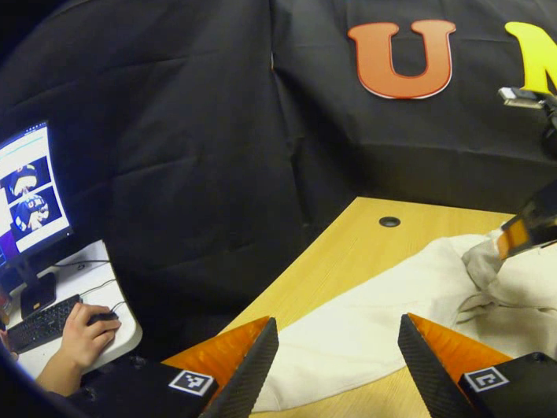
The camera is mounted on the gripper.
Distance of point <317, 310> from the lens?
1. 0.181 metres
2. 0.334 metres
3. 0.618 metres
2. 0.334 metres

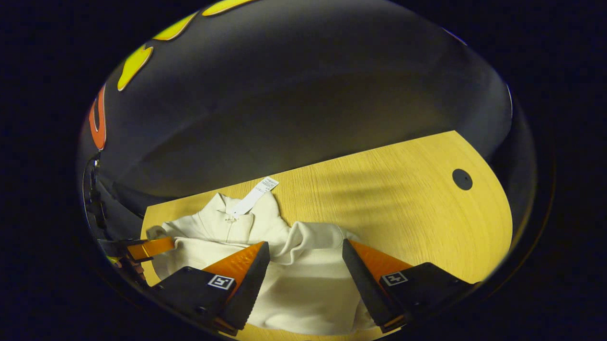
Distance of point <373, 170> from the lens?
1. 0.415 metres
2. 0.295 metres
2. 0.295 metres

